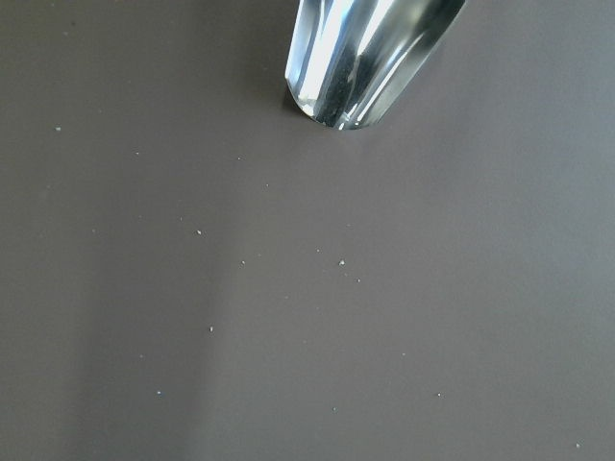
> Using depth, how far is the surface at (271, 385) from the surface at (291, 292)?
2.7 in
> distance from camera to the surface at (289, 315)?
About 12.4 in.
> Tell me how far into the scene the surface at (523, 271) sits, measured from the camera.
Close to 12.5 in.
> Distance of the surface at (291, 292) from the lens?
Approximately 12.4 in.
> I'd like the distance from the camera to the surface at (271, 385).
12.5 in or so.
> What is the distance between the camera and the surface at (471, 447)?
Around 12.8 in.
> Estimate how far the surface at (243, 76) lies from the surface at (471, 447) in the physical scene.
Estimated: 12.3 in.
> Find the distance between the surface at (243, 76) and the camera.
Estimated at 11.9 in.
